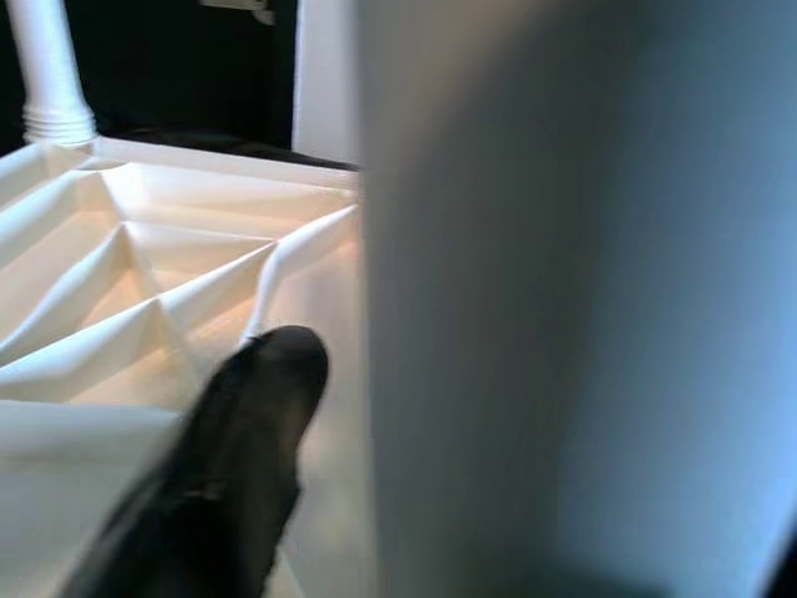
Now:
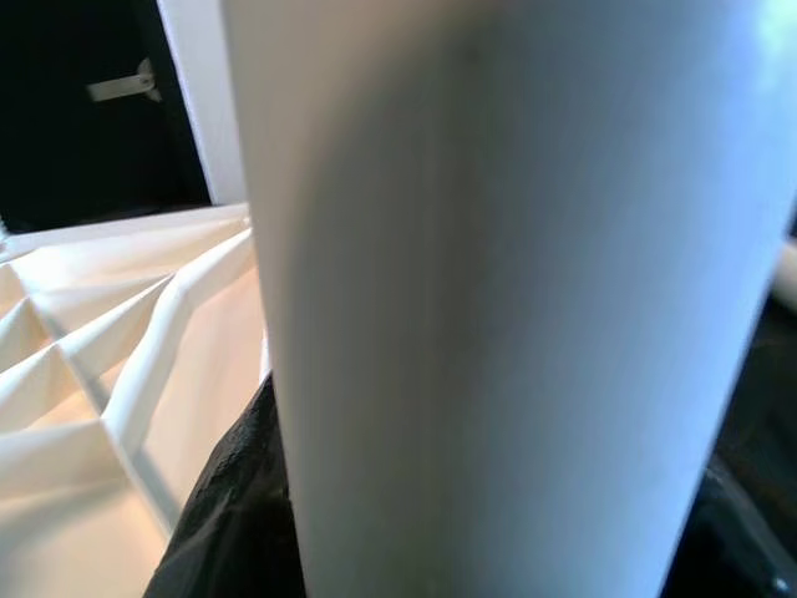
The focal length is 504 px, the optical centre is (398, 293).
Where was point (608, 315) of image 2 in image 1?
out of view
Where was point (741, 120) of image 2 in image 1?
out of view
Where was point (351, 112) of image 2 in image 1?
out of view
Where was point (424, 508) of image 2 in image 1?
out of view
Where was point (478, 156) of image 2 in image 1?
out of view
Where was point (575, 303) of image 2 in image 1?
out of view
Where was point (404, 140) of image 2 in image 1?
out of view
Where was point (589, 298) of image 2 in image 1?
out of view
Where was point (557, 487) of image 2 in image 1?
out of view
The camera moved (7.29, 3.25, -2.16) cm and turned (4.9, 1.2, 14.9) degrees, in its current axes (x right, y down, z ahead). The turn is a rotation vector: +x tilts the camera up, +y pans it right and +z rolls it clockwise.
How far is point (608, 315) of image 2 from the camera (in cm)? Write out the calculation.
Same point in image 1: out of view, so can't triangulate
Estimated depth ≈ 4.9 cm
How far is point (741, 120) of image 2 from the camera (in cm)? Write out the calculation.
Same point in image 1: out of view, so can't triangulate
Estimated depth ≈ 4.4 cm
